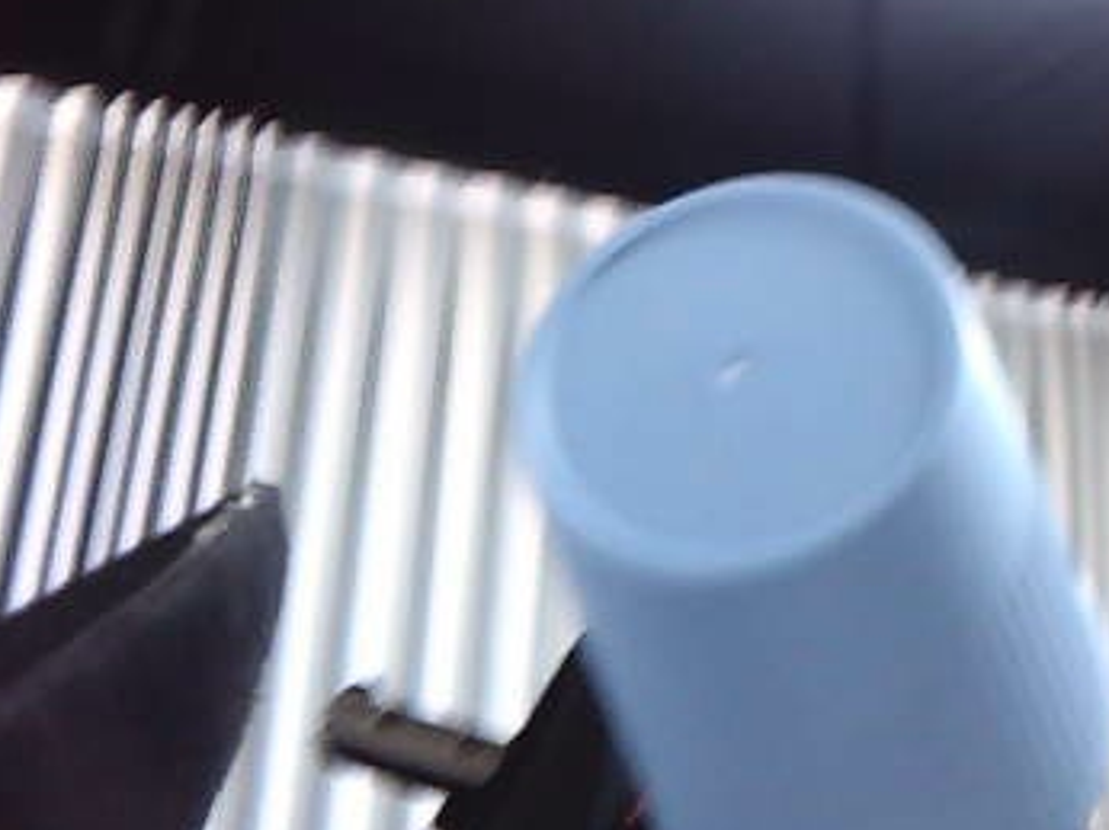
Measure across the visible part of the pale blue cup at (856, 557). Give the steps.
Real span ≈ 5.6 cm
Edges: (590, 656), (1041, 489)
Span in pixels = √((1041 - 590)² + (656 - 489)²) = 481 px
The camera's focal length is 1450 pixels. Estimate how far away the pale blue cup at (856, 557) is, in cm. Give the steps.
Distance = focal length × real span / span in pixels = 1450 × 5.6 / 481 = 16.9 cm
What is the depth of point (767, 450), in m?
0.16
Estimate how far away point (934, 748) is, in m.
0.16
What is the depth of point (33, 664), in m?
0.10
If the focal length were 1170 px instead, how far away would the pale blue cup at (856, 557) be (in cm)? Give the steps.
Distance = focal length × real span / span in pixels = 1170 × 5.6 / 481 = 13.6 cm
